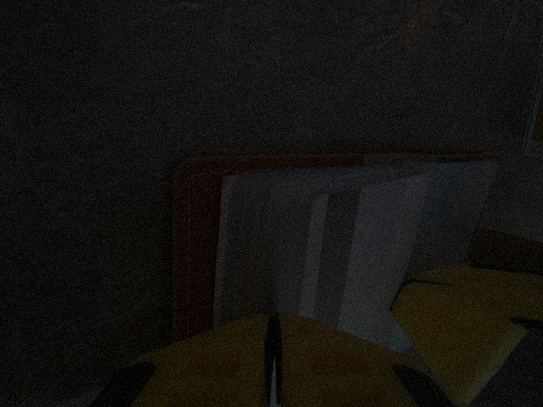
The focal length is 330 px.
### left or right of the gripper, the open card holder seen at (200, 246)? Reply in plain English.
Going by the photo, left.

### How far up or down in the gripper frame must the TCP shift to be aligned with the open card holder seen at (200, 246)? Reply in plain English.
2.9 cm up.

